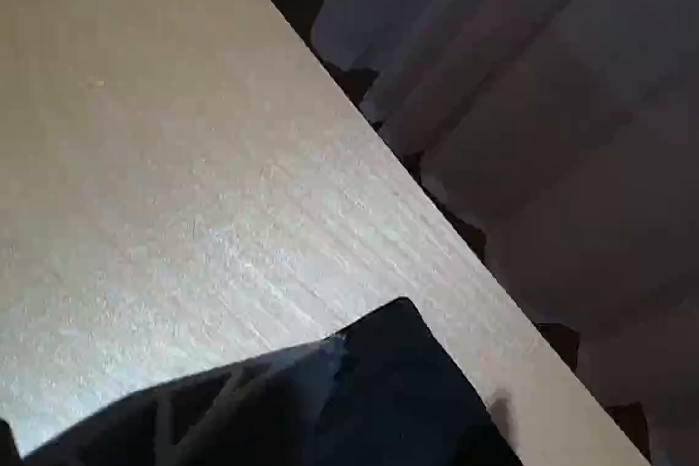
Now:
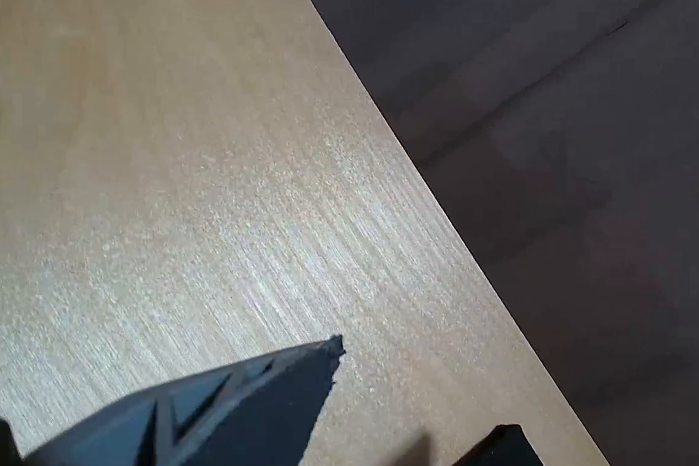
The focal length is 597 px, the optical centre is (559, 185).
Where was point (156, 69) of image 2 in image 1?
[59, 17]
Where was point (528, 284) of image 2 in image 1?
[612, 177]
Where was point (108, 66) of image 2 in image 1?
[19, 23]
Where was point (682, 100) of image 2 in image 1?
out of view
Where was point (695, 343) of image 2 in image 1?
out of view
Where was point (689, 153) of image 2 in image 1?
out of view
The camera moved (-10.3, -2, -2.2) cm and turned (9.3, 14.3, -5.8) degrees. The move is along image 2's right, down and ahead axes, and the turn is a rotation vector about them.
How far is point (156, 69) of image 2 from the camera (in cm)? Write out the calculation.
Same point in image 1: (59, 17)
Lens distortion: too large to triangulate
Depth ~ 18.4 cm
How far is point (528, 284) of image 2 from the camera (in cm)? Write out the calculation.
Same point in image 1: (612, 177)
Lens distortion: small
Without the rotation = (612, 177) rotated by (-9.3, -14.3, 5.8) degrees = (457, 273)
Disparity in x = 457 - 528 = -71 px
Pixels from centre = 457 - 559 = -102 px
Depth = (focal length * move right - pixels from centre * move ahead) / disparity = (597 * (-10.3) - (-102) * (-2.2)) / (-71) = (-6149.1 - 224.4) / (-71) = -6373.5 / (-71) = 89.8 cm
